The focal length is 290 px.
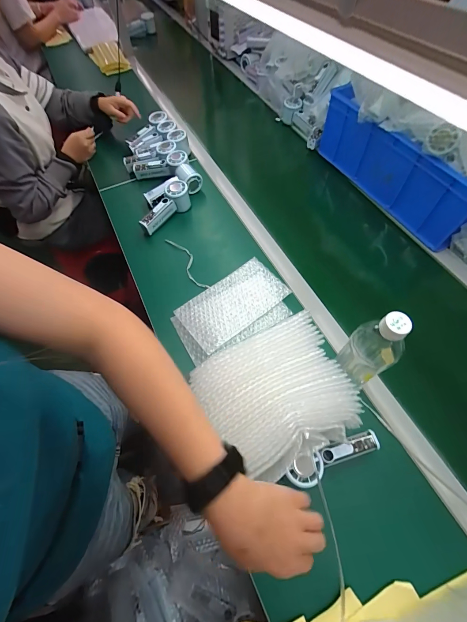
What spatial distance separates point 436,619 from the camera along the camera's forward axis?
1.113ft

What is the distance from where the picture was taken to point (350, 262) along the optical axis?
3.370 ft

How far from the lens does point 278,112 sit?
0.949 m

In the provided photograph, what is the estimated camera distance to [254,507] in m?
0.250

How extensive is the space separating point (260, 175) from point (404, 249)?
35.34 inches

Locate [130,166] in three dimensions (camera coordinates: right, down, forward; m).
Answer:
(-0.294, -0.414, 0.822)

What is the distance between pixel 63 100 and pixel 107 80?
0.501m

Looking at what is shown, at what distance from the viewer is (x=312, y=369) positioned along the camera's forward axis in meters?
0.417

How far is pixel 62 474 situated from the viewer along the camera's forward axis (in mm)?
281

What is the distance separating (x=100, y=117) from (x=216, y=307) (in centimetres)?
80.3

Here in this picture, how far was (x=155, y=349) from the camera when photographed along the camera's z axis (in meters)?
0.286

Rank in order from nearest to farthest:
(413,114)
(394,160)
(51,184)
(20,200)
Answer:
(413,114)
(394,160)
(20,200)
(51,184)

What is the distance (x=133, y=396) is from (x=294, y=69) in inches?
39.34

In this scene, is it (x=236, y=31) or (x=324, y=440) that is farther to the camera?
(x=236, y=31)

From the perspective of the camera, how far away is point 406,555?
40.7 centimetres

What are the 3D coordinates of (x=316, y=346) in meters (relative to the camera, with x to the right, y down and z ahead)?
(0.127, 0.054, 0.439)

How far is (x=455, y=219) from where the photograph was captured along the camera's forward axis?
0.599 metres

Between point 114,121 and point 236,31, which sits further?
point 236,31

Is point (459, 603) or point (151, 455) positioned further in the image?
point (151, 455)

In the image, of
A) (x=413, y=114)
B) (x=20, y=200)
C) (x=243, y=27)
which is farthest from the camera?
(x=243, y=27)

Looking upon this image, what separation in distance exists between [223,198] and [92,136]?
1.546 ft

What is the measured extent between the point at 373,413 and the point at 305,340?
0.617 feet

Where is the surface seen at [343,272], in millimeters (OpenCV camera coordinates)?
(414, -146, 1084)
